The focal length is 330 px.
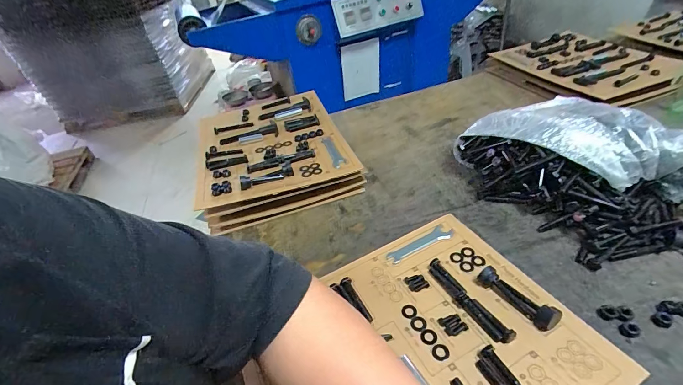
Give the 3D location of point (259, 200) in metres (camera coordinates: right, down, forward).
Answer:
(-0.146, 0.015, 0.588)

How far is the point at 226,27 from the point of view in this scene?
1366 mm

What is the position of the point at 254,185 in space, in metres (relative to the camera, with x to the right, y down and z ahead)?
(-0.155, -0.012, 0.592)

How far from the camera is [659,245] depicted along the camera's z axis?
0.46 m

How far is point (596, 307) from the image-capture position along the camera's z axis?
41.2 centimetres

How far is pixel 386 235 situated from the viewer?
557mm

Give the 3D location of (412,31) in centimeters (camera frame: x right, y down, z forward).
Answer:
(37.8, -86.0, 176.9)

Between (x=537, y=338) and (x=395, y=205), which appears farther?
(x=395, y=205)

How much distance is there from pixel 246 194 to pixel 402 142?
0.39m

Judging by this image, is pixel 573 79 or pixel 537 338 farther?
pixel 573 79

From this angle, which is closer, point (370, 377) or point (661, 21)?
point (370, 377)

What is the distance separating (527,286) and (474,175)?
0.26 meters

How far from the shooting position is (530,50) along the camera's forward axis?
100.8 centimetres

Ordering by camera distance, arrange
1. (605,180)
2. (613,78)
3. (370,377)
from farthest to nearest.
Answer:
1. (613,78)
2. (605,180)
3. (370,377)

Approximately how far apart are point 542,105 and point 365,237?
42.8 cm

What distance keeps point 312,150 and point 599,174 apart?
48.1 cm

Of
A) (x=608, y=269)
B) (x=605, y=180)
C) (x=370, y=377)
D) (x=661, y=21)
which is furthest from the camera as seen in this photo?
(x=661, y=21)

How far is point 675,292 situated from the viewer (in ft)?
1.36

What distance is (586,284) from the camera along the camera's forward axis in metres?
0.44

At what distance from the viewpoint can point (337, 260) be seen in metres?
0.52

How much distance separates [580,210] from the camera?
1.617ft

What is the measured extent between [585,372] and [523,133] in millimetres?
350

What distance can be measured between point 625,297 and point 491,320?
0.18m
